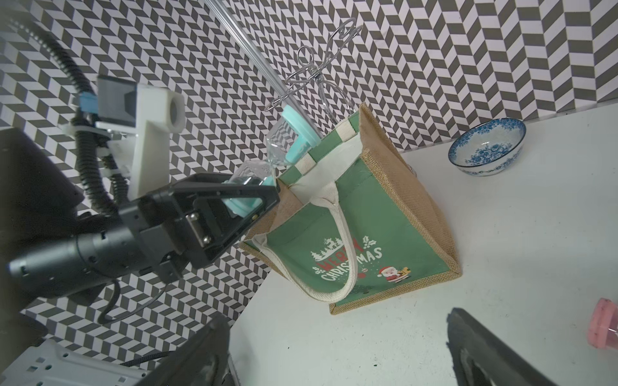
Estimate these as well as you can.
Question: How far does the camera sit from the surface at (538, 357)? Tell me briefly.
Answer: 22.2 cm or so.

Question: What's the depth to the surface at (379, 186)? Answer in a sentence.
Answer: I'd estimate 25.4 cm.

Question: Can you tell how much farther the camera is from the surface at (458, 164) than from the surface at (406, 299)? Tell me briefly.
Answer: Close to 8.4 cm.

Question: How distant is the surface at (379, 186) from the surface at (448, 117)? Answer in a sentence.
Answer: My estimate is 41.0 cm.

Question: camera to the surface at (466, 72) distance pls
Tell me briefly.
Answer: Somewhere near 44.6 cm.

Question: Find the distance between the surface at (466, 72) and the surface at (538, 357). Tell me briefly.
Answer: Straight line: 46.7 cm.

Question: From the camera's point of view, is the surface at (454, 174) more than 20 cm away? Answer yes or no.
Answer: yes

